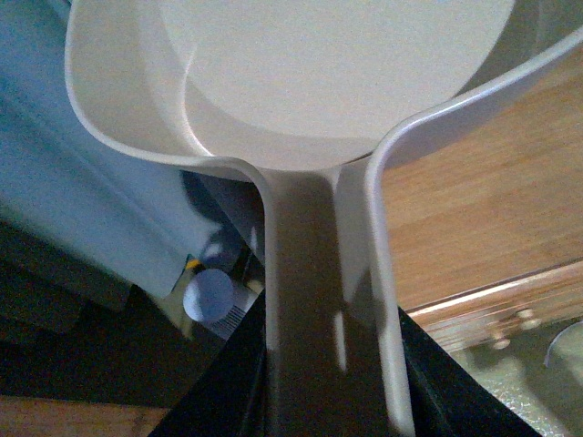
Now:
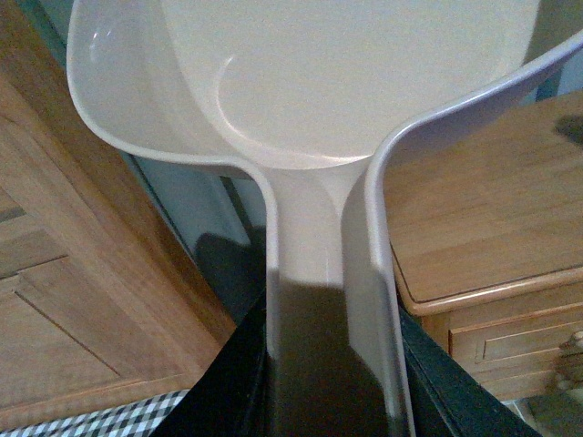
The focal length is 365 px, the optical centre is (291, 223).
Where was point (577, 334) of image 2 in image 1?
[522, 310]
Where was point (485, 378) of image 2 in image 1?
hidden
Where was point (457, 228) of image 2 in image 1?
hidden
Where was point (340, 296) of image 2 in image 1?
moved
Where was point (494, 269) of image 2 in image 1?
[423, 278]
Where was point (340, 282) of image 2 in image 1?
moved
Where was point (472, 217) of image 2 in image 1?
[397, 179]
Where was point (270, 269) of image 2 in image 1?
moved
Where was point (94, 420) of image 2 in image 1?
out of view
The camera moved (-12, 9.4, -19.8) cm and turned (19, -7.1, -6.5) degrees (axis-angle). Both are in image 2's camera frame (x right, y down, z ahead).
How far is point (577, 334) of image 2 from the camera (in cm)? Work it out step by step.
Same point in image 1: (522, 310)
Lens distortion: small
Corrected for the turn = (522, 310) rotated by (-19, 7.1, 6.5) degrees = (619, 512)
Parallax in y = 512 - 334 = 178 px
Pixels from centre = 512 - 223 = 289 px
Depth = (focal length * move down - pixels from centre * move ahead) / parallax = (365 * 9.4 - 289 * (-19.8)) / 178 = (3431 - (-5722.2)) / 178 = 9153.2 / 178 = 51.4 cm
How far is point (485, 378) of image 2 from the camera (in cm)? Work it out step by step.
Same point in image 1: hidden, so can't triangulate
Depth by eye: about 60.1 cm
